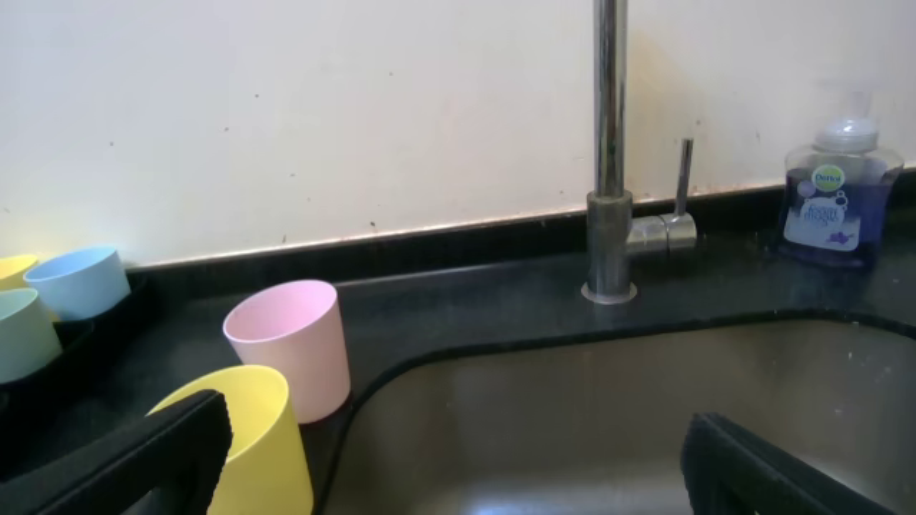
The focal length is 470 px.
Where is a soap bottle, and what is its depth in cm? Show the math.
Location: (840, 169)
Edges: (816, 262), (864, 91)
Span in pixels = sqrt((864 - 816)**2 + (262 - 91)**2) = 178 px
True span ~ 15.8 cm
Distance from the camera = focal length * true span / span in pixels = 470 * 15.8 / 178 = 41.7 cm
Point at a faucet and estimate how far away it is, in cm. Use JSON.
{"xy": [624, 236], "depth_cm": 39.5}
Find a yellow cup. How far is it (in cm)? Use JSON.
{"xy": [265, 484], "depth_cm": 22.4}
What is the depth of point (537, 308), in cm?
43.5
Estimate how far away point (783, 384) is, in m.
0.396
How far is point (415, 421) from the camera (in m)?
0.398
